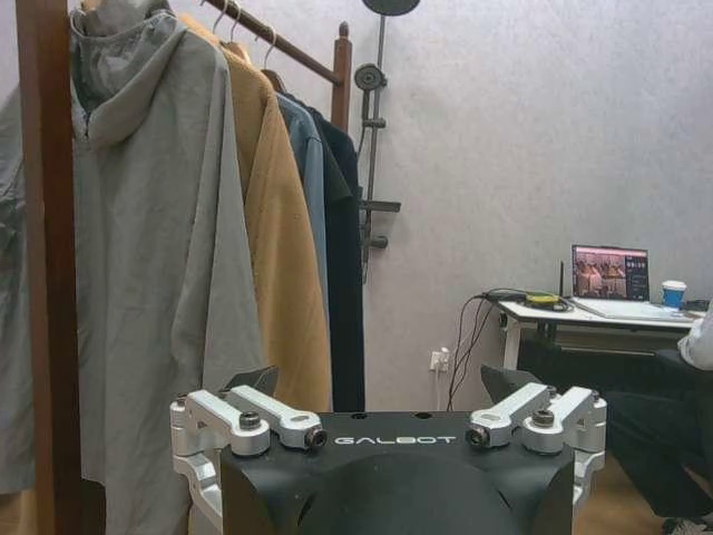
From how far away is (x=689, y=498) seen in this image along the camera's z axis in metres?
1.332

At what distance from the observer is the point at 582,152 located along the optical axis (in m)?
1.970

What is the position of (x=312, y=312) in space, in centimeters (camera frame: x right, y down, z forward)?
(-5.7, 4.9, 54.8)

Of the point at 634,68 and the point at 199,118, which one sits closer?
the point at 199,118

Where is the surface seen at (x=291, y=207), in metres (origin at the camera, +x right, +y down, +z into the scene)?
(-0.081, -0.080, 0.536)

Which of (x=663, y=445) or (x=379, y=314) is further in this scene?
(x=379, y=314)

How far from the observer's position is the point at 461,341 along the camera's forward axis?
6.773 feet

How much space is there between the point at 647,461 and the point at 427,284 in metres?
1.058

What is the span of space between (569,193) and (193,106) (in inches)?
75.51

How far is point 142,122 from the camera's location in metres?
0.492

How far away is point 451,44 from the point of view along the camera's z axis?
1926mm

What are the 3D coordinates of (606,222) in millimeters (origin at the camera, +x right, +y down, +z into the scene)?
(1145, -234, 2007)

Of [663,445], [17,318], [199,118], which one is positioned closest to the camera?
[199,118]

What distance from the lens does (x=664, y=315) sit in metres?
1.671

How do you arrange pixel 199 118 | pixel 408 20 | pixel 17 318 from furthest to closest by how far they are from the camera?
pixel 408 20
pixel 17 318
pixel 199 118

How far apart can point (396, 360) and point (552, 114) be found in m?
1.330

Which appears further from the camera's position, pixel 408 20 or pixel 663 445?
pixel 408 20

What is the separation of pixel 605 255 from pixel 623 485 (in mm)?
944

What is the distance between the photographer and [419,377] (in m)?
2.110

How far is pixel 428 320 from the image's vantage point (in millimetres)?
2076

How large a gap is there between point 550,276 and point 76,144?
1.963 metres

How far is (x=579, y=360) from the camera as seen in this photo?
67.56 inches

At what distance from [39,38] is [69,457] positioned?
1.655 ft
